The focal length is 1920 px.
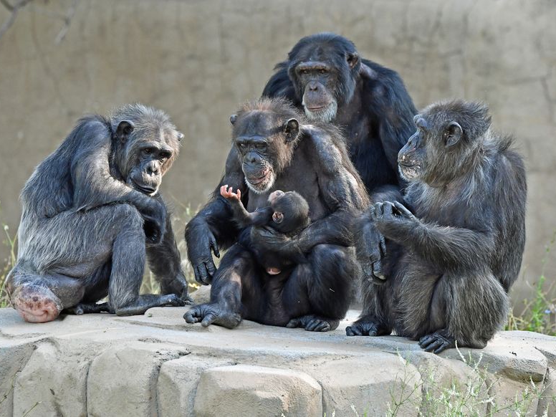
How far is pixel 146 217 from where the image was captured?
13.6 meters

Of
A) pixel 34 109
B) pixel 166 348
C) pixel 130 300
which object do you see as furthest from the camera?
pixel 34 109

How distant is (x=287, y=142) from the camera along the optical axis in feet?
44.7

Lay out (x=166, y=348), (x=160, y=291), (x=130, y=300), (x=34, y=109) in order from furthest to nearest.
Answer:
1. (x=34, y=109)
2. (x=160, y=291)
3. (x=130, y=300)
4. (x=166, y=348)

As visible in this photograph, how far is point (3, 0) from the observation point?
78.5ft

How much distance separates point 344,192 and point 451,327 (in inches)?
75.7

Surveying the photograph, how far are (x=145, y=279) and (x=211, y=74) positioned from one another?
194 inches

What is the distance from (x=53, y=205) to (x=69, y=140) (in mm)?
522

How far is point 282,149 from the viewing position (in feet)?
44.3

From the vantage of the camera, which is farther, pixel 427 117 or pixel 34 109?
pixel 34 109

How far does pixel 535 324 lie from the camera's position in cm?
1800

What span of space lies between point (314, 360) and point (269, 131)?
3.05 m

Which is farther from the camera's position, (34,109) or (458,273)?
(34,109)

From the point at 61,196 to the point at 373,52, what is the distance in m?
10.0

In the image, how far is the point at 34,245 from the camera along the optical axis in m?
13.4

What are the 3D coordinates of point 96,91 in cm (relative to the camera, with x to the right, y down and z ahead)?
(-230, -148, 2426)

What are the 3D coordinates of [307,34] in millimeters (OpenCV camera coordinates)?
(351, -2100, 23156)

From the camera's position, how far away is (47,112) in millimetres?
24421

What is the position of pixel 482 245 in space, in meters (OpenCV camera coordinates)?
(1.24, 0.22, 11.59)

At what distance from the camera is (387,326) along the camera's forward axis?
12.9 metres

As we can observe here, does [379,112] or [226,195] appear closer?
[226,195]

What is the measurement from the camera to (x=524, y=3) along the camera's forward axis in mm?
22689

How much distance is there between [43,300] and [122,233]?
803 mm
